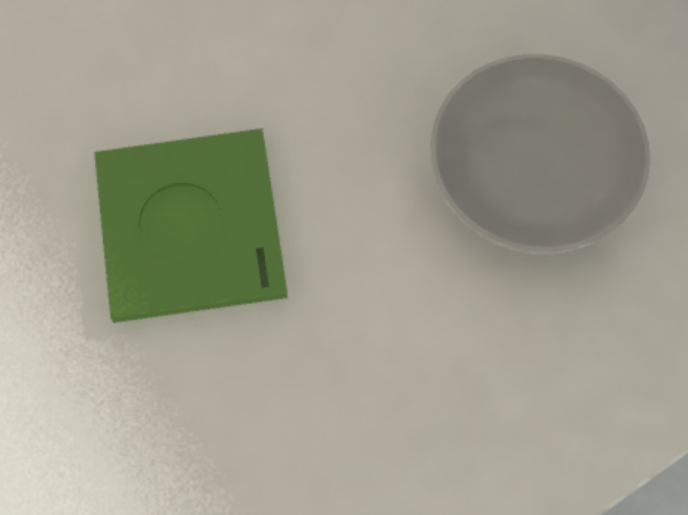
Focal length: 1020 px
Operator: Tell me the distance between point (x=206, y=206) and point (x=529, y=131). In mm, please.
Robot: 219 mm.
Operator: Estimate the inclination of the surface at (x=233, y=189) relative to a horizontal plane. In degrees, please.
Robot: 0 deg.
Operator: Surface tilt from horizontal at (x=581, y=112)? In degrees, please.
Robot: 42 deg.
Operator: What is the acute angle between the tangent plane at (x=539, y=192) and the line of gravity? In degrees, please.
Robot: 90 deg.
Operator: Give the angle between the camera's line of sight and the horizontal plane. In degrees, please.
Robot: 69 deg.
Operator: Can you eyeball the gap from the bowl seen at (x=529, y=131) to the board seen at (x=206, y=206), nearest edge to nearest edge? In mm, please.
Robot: 104 mm.
